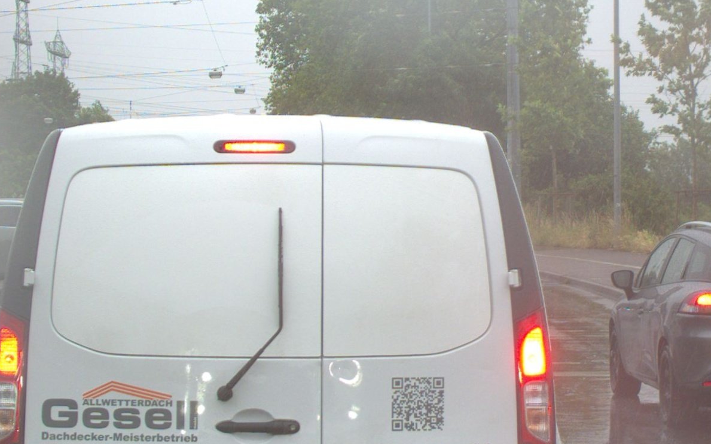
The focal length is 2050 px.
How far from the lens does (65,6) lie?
585cm

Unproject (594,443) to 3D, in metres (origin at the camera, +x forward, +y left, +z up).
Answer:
(5.85, -0.69, -0.63)

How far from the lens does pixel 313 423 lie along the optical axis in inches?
227

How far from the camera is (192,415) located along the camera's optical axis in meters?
5.77

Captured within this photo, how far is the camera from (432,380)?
5.77 m

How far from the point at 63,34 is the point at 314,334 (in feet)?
3.59

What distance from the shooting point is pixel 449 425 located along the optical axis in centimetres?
581

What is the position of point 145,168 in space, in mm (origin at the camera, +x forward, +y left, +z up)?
(5886, 602, 152)

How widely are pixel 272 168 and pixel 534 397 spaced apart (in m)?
1.12

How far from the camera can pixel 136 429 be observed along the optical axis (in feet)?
19.0

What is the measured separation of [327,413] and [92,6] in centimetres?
132

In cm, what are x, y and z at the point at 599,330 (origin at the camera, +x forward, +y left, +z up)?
(576, -69, -31)

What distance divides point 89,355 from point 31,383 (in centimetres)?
19

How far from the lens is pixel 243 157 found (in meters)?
5.86

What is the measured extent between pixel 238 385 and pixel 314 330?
266 mm

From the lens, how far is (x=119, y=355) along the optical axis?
578 cm

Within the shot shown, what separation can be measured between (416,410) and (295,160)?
782 millimetres

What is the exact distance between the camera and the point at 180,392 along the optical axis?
5776 mm
